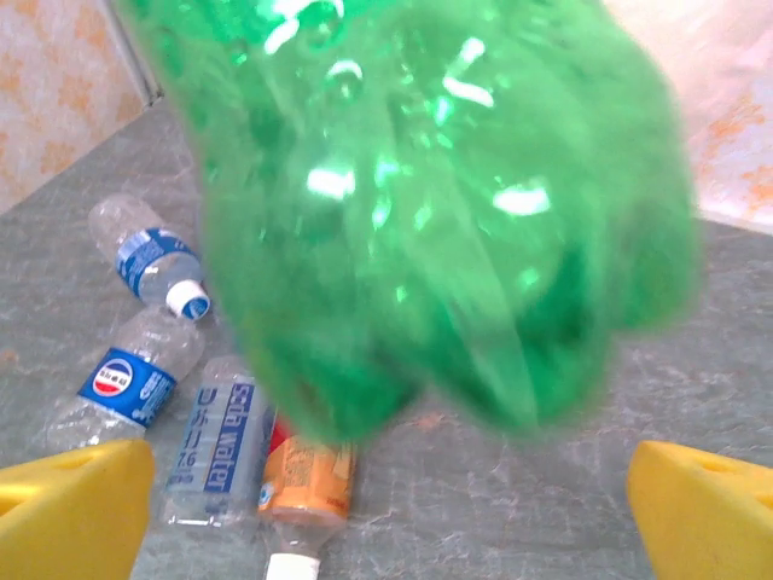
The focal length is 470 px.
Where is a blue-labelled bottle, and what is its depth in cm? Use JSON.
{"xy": [157, 265], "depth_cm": 40.8}
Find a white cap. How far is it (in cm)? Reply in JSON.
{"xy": [186, 299], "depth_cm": 40.2}
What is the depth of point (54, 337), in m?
0.433
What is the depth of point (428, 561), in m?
0.315
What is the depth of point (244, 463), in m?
0.306
